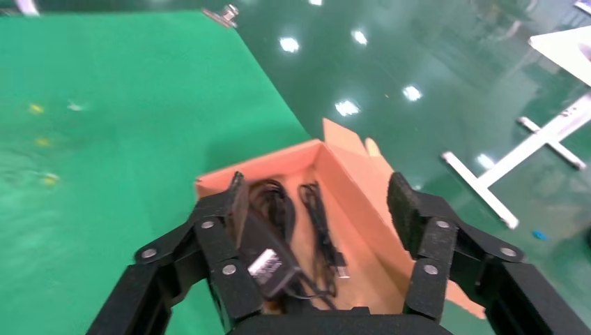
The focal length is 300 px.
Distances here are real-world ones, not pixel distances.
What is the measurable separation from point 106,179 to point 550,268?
2.465 feet

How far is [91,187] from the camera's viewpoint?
0.354 meters

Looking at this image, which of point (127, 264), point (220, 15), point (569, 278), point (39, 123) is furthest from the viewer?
point (220, 15)

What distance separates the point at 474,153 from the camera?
71.6cm

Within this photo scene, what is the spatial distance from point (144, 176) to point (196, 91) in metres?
0.184

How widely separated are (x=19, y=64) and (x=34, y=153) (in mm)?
172

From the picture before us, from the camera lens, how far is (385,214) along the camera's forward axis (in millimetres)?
391

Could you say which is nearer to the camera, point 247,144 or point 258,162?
point 258,162

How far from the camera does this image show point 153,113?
447mm

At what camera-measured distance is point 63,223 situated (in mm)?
321

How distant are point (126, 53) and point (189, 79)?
113 mm

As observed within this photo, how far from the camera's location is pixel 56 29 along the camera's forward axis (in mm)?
495

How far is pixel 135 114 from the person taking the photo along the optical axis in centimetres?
43.5

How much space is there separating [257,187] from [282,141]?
11.9cm

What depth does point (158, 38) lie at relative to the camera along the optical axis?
0.559 metres

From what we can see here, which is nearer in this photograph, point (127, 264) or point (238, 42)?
point (127, 264)

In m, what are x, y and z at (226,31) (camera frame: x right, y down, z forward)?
(-0.150, -0.297, 0.643)

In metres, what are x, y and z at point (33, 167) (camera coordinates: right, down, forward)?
(-0.304, -0.004, 0.347)

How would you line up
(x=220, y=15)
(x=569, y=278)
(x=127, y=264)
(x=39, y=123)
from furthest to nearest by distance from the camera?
(x=220, y=15) → (x=569, y=278) → (x=39, y=123) → (x=127, y=264)

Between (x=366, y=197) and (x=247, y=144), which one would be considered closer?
(x=366, y=197)

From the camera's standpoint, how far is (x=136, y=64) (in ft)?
1.635

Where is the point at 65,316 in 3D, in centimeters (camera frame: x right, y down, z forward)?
(-21.2, 13.3, 27.5)

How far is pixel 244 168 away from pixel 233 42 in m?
0.365
